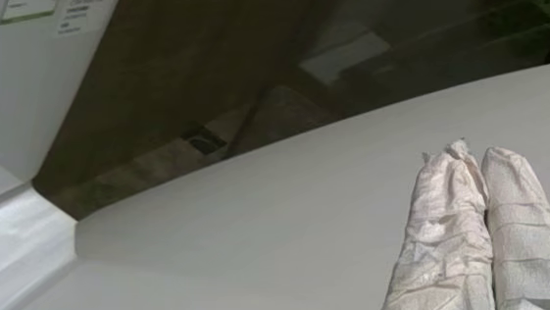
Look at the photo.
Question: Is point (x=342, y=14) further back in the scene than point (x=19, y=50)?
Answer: yes

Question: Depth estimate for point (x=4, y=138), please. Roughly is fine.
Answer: 0.48 metres

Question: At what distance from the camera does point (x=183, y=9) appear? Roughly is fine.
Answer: 1.05 metres

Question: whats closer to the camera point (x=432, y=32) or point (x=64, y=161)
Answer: point (x=64, y=161)

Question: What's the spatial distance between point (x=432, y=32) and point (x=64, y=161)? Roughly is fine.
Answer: 0.85 metres

